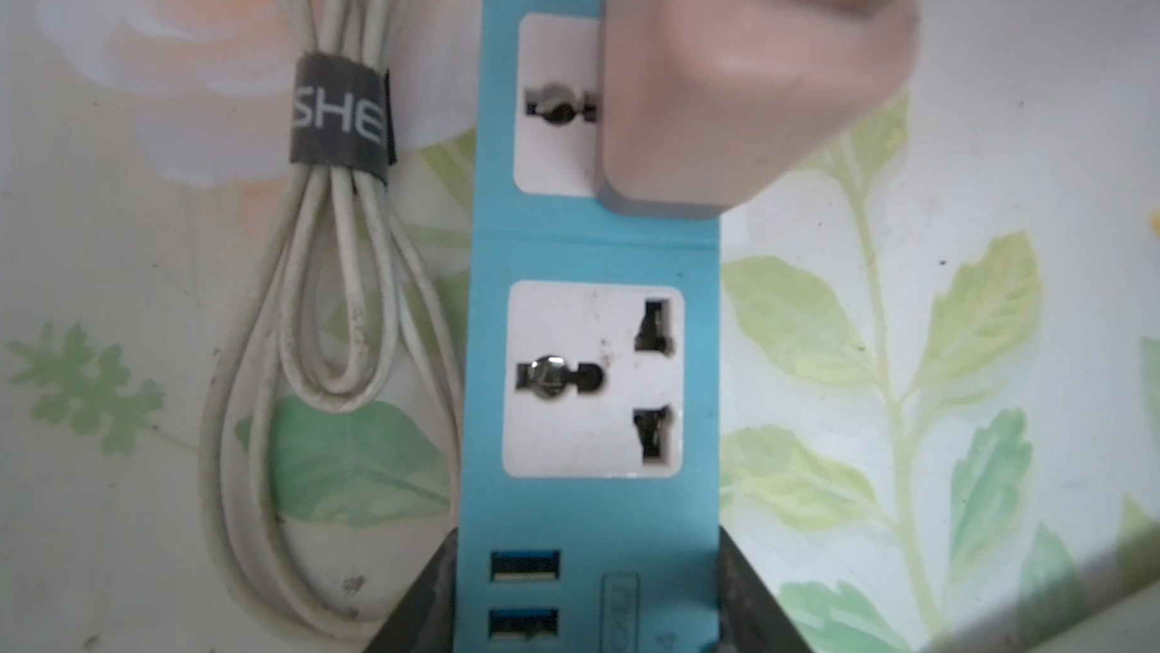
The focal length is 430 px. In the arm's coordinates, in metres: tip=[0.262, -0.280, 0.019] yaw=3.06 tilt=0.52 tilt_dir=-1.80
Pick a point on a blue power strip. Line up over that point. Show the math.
Blue power strip: pixel (587, 558)
Where the gripper would land: (590, 554)
Gap right in the image ≈ -0.002 m
Gap up in the image ≈ 0.008 m
Image right, in the arm's axes = (cos(yaw), sin(yaw)) = (cos(3.06), sin(3.06)) = (-0.997, 0.082)
Image up, in the arm's axes = (-sin(yaw), cos(yaw)) = (-0.082, -0.997)
Move = gap right × image right + gap up × image up = -0.002 × (-0.997, 0.082) + 0.008 × (-0.082, -0.997) = (0.001, -0.008) m
Goal = tip + move = (0.262, -0.280) + (0.001, -0.008) = (0.263, -0.288) m
Length of the move = √(0.001² + (-0.008)²) = 0.008 m
Lined up to begin with (within 0.02 m)? 0.008 < 0.02, so yes
